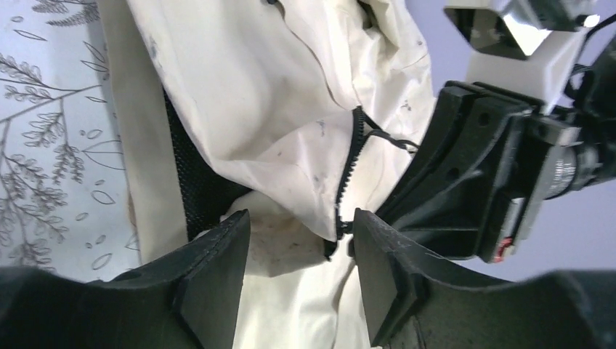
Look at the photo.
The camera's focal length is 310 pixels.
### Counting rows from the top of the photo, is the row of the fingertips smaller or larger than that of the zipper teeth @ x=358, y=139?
The row number is larger for the fingertips.

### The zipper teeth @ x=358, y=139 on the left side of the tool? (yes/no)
No.

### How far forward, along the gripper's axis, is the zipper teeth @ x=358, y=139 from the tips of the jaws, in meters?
That'd be 0.057 meters.

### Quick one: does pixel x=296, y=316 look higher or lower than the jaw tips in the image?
In the image, pixel x=296, y=316 appears lower than the jaw tips.

